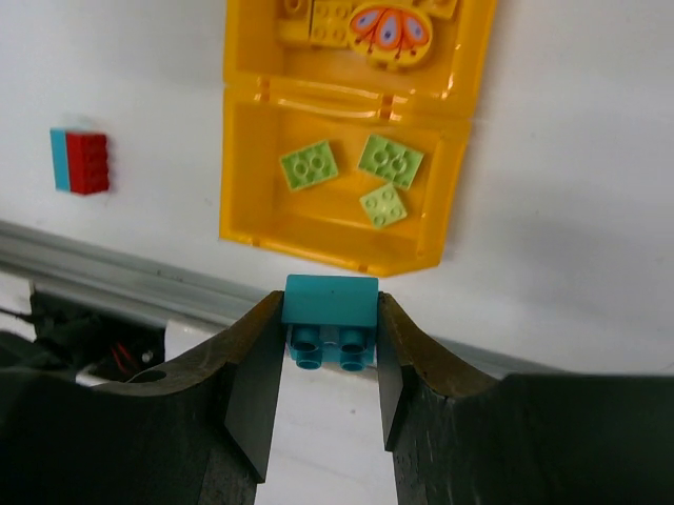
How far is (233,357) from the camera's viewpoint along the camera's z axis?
8.7 cm

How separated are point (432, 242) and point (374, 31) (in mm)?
165

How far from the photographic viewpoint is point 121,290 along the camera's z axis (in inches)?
19.63

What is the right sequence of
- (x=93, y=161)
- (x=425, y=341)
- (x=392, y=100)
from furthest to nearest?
(x=93, y=161) → (x=392, y=100) → (x=425, y=341)

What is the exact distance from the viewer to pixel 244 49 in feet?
0.978

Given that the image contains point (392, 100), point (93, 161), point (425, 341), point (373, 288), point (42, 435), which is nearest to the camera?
point (42, 435)

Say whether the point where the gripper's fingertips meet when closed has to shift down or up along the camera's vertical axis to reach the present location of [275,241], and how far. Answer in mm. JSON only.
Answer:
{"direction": "up", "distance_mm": 26}

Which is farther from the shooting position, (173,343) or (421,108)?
(173,343)

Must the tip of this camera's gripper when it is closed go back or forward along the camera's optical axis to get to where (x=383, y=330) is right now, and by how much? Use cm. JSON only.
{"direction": "back", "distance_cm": 3.9}

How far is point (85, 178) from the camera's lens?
423mm

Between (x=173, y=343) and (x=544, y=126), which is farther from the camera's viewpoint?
(x=173, y=343)

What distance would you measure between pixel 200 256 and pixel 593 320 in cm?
38.7

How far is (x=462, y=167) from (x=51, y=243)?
0.492m

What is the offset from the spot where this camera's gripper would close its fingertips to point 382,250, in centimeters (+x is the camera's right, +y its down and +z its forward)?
(3.6, -1.8, 18.7)

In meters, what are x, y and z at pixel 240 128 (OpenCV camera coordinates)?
(-0.081, -0.092, 0.316)

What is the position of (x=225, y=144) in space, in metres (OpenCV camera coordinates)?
(-0.092, -0.080, 0.314)

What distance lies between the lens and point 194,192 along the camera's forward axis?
0.424m

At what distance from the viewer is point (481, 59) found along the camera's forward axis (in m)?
0.289

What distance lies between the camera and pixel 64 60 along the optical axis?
0.419 meters

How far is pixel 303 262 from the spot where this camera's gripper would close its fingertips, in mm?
269

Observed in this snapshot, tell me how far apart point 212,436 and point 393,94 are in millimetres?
247

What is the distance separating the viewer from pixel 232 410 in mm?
78

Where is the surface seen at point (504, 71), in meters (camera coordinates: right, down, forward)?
(0.122, -0.138, 0.316)

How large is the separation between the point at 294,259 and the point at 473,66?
0.774 ft

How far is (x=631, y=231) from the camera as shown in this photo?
32.6 centimetres

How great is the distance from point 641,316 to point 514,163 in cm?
16.8

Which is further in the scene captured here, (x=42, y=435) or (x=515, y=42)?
(x=515, y=42)
